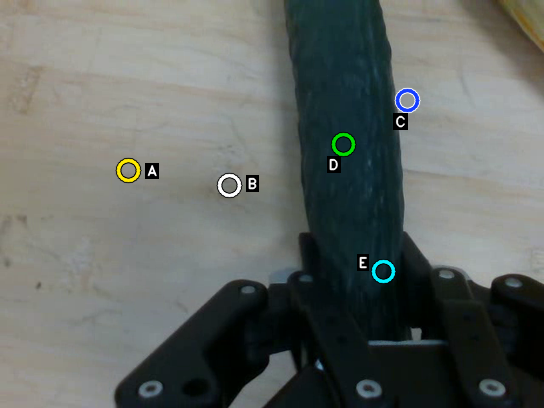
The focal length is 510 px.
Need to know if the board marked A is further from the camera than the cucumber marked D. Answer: yes
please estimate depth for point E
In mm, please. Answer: 165
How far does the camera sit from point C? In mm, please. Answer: 221
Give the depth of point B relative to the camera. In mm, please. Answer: 214
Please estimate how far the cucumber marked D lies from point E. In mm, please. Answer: 43
